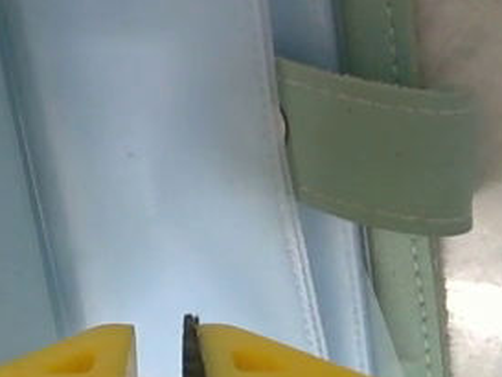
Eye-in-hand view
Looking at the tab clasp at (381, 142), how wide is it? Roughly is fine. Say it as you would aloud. Three centimetres
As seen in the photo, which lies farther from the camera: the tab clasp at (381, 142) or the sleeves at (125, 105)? The sleeves
